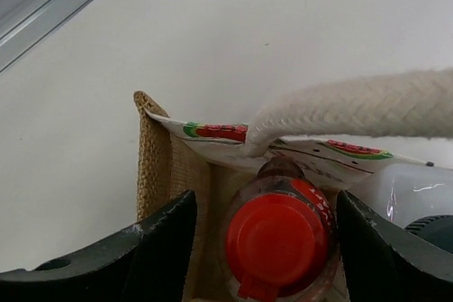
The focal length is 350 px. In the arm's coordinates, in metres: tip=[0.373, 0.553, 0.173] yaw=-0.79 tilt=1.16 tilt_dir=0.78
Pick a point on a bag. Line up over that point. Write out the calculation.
Bag: pixel (178, 162)
Going straight down, the gripper lands at: (266, 223)
Error right in the image: about -0.045 m
Error up in the image: about 0.022 m
Image right, in the arm's axes = (cos(yaw), sin(yaw)) = (cos(-0.79), sin(-0.79)) = (0.704, -0.710)
Image up, in the arm's axes = (-sin(yaw), cos(yaw)) = (0.710, 0.704)
Move = error right * image right + error up * image up = -0.045 * (0.704, -0.710) + 0.022 * (0.710, 0.704) = (-0.016, 0.047) m
Target = tip + move = (0.373, 0.553) + (-0.016, 0.047) = (0.357, 0.600) m
Length of the move = sqrt((-0.016)^2 + 0.047^2) = 0.050 m
Lined up already (within 0.02 m)? 0.050 >= 0.02, so no
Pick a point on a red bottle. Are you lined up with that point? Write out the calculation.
Red bottle: pixel (280, 258)
Going straight down, the gripper lands at: (266, 223)
Error right in the image: about 0.005 m
Error up in the image: about -0.025 m
Image right, in the arm's axes = (cos(yaw), sin(yaw)) = (cos(-0.79), sin(-0.79)) = (0.704, -0.710)
Image up, in the arm's axes = (-sin(yaw), cos(yaw)) = (0.710, 0.704)
Move = error right * image right + error up * image up = 0.005 * (0.704, -0.710) + (-0.025) * (0.710, 0.704) = (-0.014, -0.021) m
Target = tip + move = (0.373, 0.553) + (-0.014, -0.021) = (0.359, 0.532) m
Length of the move = sqrt((-0.014)^2 + (-0.021)^2) = 0.025 m
Lined up (within 0.02 m)? 0.025 >= 0.02, so no
